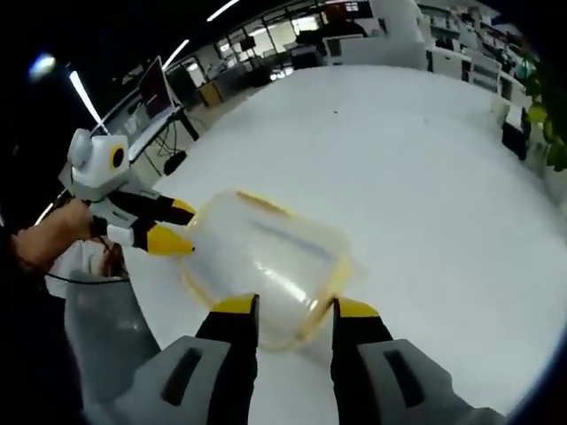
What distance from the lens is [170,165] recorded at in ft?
1.68

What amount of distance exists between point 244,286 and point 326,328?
3.84 inches

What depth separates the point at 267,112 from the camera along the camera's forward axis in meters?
0.51

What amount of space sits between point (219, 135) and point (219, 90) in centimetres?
443.0

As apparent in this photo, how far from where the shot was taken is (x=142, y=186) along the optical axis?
190mm

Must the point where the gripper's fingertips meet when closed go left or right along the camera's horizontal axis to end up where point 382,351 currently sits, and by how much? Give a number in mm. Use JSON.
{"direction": "right", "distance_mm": 22}

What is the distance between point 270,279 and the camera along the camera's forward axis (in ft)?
0.63

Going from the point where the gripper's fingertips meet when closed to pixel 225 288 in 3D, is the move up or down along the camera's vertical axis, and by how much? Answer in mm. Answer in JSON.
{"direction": "down", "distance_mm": 29}

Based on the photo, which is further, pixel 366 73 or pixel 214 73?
pixel 214 73

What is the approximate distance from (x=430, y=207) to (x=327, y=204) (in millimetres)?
140

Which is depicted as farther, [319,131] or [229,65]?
[229,65]

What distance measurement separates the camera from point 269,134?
1.360 feet

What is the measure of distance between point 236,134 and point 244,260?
413 millimetres

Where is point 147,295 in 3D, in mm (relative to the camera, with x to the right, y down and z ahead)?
(-274, 153, 257)

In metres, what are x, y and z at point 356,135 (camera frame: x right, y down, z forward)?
(0.122, -0.148, 0.313)

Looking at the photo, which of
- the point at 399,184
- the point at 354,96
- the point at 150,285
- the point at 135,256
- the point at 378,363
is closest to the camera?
the point at 378,363

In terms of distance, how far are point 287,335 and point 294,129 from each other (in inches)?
15.25

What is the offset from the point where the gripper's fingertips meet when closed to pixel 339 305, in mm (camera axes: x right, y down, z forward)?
(17, -2, -29)

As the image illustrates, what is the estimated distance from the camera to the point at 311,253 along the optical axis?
20.6cm

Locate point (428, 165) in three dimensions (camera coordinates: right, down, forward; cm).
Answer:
(21.2, -7.8, 22.5)

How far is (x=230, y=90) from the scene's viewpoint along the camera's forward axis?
12.475 feet

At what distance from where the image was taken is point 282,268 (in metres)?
0.20

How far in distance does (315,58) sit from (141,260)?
435.6cm

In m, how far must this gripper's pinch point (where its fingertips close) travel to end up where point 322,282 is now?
0.07

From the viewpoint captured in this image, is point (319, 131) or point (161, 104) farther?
point (161, 104)

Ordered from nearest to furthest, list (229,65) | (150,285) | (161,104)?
(150,285)
(161,104)
(229,65)

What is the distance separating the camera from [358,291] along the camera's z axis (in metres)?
0.17
